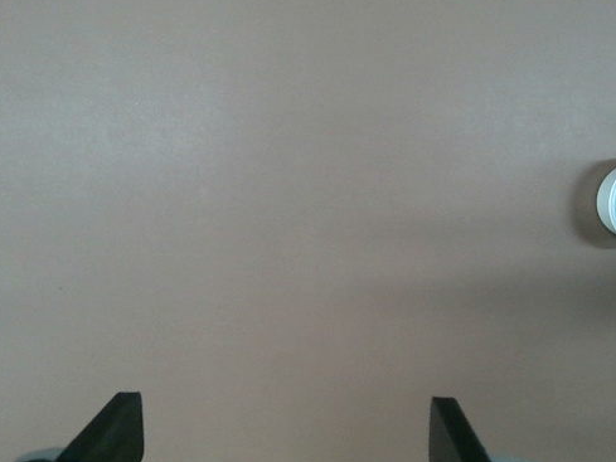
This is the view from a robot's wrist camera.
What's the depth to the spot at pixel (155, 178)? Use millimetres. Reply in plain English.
620 mm.

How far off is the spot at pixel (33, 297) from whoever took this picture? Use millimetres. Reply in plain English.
631 mm or so.

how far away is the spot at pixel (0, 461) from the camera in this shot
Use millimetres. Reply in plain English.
It's 652 mm away.

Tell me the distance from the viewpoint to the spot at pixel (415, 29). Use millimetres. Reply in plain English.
About 611 mm from the camera.

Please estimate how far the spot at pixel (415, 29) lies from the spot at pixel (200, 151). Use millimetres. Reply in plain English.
Around 309 mm.

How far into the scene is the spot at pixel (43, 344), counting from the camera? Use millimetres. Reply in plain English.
Roughly 638 mm from the viewpoint.

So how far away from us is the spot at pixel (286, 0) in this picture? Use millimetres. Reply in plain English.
The depth is 603 mm.

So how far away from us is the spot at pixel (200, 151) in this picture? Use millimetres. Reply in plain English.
619 mm from the camera.

